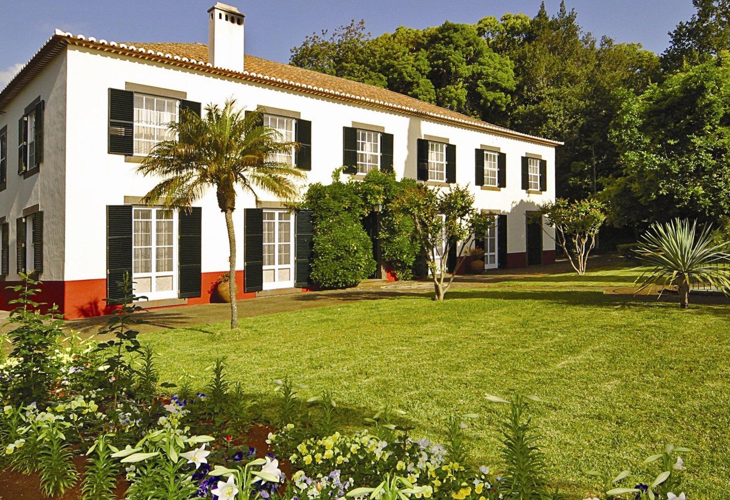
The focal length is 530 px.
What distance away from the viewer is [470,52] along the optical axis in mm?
35283

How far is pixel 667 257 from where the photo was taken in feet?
34.7

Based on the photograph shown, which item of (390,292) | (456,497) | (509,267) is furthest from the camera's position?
(509,267)

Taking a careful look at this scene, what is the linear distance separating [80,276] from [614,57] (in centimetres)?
4127

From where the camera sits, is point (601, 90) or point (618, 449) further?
point (601, 90)

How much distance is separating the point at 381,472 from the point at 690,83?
63.0 feet

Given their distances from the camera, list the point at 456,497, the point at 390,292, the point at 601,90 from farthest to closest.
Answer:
the point at 601,90 → the point at 390,292 → the point at 456,497

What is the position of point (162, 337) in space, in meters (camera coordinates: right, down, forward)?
(-3.75, 1.60, 9.75)

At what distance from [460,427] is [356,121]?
16.5 metres

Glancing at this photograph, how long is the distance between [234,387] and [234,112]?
431 inches

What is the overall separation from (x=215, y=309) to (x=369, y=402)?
30.2 feet

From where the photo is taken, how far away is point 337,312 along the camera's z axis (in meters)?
12.3

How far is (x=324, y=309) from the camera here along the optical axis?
42.5 feet

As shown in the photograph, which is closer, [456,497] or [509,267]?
[456,497]

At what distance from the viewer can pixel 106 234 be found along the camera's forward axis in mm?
13290

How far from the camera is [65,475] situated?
3.55 metres

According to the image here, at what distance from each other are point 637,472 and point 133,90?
14056 millimetres

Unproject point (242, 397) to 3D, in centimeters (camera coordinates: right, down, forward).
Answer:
(-104, 125, 451)

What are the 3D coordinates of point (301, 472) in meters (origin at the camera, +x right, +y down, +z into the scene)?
(-0.35, 1.23, 2.96)

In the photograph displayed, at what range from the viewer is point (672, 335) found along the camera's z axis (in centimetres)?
831

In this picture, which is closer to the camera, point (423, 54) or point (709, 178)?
point (709, 178)

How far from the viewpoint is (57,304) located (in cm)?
1284

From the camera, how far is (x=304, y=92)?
17624 mm
